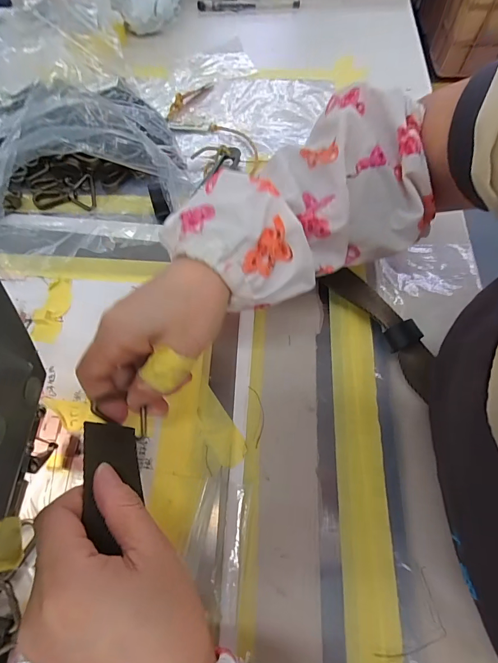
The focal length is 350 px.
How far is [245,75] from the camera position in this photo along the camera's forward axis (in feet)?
1.643

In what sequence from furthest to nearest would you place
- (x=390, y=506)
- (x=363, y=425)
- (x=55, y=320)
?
(x=55, y=320)
(x=363, y=425)
(x=390, y=506)

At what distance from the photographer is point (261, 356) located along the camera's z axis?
0.281 metres

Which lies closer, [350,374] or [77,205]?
[350,374]

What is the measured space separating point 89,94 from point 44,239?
0.165m

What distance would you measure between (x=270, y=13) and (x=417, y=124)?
18.23 inches

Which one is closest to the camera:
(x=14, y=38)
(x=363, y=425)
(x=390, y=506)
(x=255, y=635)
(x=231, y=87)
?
(x=255, y=635)

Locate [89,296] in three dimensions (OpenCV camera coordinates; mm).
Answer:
(-145, -26, 313)

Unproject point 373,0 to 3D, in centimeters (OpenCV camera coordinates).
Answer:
(18.2, -47.6, 59.7)

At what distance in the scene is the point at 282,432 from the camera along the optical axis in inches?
9.92

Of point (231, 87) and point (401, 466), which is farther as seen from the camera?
point (231, 87)

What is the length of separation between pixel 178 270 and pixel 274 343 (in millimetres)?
116

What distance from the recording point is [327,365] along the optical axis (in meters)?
0.282

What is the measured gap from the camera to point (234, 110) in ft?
1.510

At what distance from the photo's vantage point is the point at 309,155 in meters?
0.244

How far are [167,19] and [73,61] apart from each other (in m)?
0.213

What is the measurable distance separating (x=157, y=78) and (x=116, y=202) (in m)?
0.227

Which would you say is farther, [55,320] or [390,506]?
[55,320]

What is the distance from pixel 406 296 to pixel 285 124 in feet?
0.878

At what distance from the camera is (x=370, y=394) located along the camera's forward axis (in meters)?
0.268

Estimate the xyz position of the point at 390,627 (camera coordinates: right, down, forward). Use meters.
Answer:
(0.086, 0.183, 0.190)

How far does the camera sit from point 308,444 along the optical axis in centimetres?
24.8

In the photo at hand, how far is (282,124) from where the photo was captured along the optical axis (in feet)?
1.475
